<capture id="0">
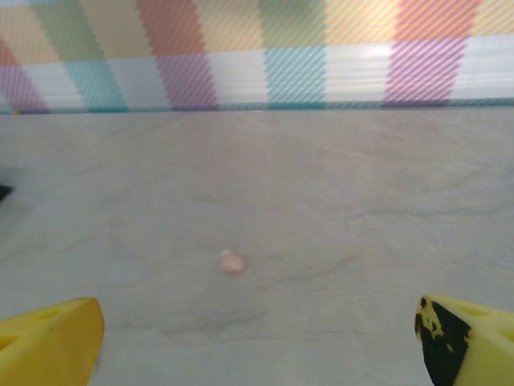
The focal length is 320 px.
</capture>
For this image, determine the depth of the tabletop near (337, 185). The tabletop near (337, 185) sits about 35.8 centimeters away.
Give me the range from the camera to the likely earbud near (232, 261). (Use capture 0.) Somewhere near 29.3 centimeters.
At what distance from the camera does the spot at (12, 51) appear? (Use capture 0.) That's 53.5 centimeters.
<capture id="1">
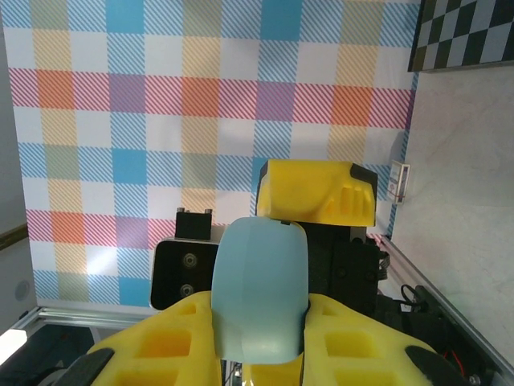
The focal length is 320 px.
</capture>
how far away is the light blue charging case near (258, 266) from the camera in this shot 9.0 centimeters, roughly.
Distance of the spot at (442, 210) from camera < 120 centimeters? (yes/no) Yes.
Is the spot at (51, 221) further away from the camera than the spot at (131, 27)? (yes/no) Yes.
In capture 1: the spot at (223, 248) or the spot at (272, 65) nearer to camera That would be the spot at (223, 248).
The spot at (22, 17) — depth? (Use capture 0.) Looks like 48.9 centimeters.
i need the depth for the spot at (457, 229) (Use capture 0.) 29.7 centimeters.
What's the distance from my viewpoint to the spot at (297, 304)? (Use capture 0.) Depth: 26.9 centimeters.
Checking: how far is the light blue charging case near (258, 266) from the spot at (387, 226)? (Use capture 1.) About 77.0 centimeters apart.
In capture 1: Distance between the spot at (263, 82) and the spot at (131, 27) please Straight line: 32.3 centimeters.
